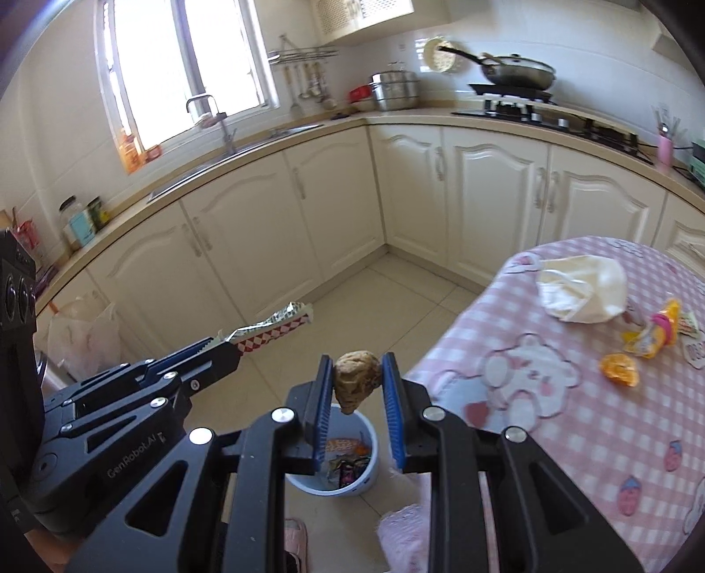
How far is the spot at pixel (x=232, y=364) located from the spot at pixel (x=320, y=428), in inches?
Around 3.3 inches, point to point.
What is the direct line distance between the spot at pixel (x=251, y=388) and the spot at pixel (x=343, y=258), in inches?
roughly 29.7 inches
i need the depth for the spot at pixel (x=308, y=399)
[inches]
3.6 inches from the camera.
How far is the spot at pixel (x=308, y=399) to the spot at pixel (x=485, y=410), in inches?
It comes to 5.2 inches.
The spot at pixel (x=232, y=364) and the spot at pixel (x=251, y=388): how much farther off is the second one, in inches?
Something like 34.7 inches.
